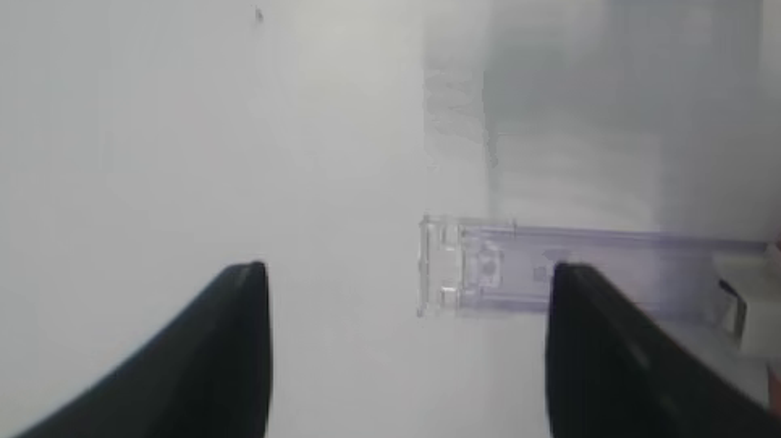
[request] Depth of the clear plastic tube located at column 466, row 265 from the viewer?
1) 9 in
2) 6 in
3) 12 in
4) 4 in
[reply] 3
